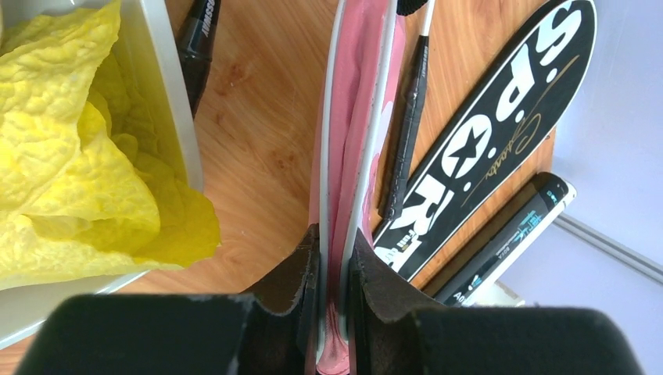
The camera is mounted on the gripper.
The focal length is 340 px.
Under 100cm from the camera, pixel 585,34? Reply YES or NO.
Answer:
YES
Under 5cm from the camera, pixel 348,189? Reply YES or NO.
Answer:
NO
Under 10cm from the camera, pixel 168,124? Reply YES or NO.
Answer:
NO
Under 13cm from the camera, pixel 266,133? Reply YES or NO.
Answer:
NO
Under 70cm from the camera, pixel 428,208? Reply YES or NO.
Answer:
YES
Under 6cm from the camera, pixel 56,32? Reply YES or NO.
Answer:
NO
